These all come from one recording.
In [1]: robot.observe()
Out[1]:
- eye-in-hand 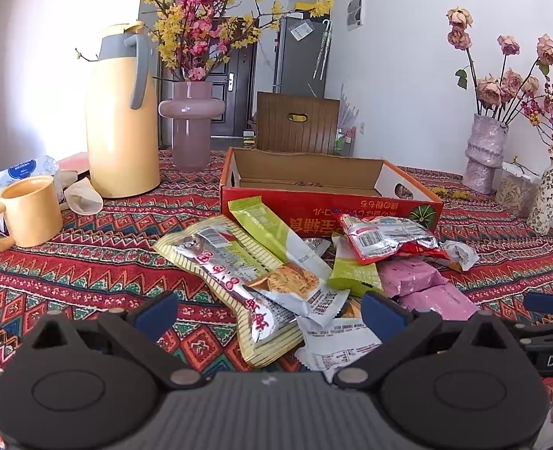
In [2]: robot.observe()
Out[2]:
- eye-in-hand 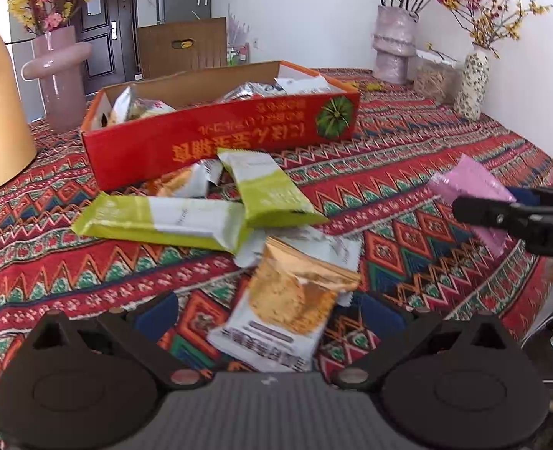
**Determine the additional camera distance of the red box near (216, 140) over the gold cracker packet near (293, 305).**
12.9 cm

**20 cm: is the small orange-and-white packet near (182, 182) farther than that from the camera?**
Yes

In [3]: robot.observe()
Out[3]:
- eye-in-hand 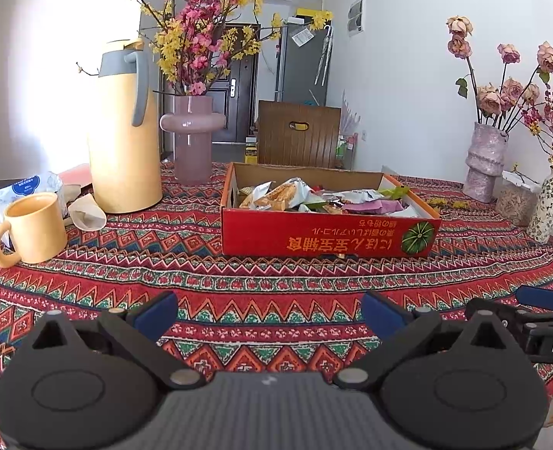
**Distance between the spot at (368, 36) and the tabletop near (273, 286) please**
221.7 cm

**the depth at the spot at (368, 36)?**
177.8 cm

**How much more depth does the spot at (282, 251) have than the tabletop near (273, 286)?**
5.1 cm

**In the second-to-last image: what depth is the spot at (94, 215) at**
20.4 cm

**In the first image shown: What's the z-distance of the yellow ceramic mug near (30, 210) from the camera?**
27.7 cm

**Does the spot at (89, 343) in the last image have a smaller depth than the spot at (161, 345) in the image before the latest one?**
Yes

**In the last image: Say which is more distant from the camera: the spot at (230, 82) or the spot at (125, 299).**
The spot at (230, 82)

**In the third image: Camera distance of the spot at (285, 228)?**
36.7 cm

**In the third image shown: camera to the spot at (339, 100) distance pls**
258.0 cm

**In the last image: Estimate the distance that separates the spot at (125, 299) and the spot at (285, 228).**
21.4 cm

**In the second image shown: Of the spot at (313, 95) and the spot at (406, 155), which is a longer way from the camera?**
The spot at (406, 155)

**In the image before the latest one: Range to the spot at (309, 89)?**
31.8 cm

